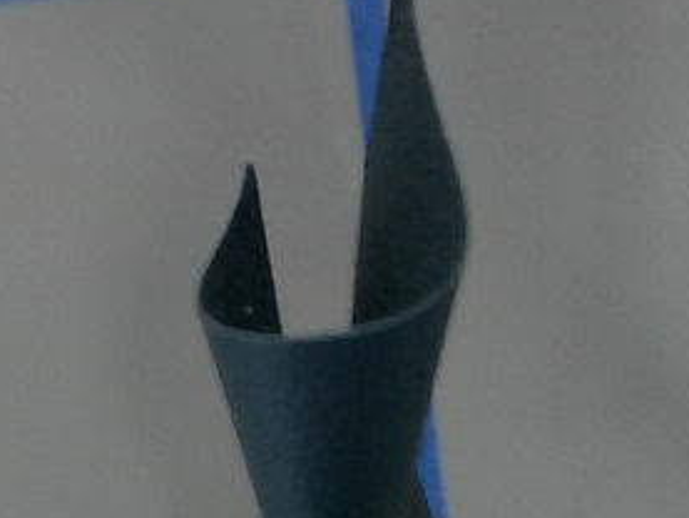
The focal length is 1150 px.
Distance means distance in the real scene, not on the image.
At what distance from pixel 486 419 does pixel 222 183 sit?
0.304 ft

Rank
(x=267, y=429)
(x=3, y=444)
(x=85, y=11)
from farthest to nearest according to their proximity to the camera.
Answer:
(x=3, y=444), (x=85, y=11), (x=267, y=429)

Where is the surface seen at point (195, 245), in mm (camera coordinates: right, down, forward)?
(-40, -4, 310)

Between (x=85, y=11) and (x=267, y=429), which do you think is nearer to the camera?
(x=267, y=429)

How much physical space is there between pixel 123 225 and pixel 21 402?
0.201ft

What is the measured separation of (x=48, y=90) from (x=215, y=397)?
0.095 metres

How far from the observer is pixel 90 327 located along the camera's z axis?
31.9 cm

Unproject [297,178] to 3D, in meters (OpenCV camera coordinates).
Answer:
(-0.012, -0.021, 0.302)

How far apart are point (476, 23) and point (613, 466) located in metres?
0.119

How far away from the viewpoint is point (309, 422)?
115 mm

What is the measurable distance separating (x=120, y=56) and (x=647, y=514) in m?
0.181

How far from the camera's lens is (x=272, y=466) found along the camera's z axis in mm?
121

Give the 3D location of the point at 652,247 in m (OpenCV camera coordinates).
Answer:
(0.076, -0.003, 0.297)

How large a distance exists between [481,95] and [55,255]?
124 millimetres

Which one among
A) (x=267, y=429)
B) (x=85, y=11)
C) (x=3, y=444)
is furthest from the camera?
(x=3, y=444)

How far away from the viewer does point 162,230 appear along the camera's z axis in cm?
30.9

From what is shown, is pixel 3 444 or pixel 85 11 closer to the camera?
pixel 85 11

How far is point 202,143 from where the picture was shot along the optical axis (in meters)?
0.302

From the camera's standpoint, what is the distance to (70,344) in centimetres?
32.1

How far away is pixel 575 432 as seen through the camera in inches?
12.21

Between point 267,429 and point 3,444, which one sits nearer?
point 267,429

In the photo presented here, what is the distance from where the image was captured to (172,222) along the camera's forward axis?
0.308 m

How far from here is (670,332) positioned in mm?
301
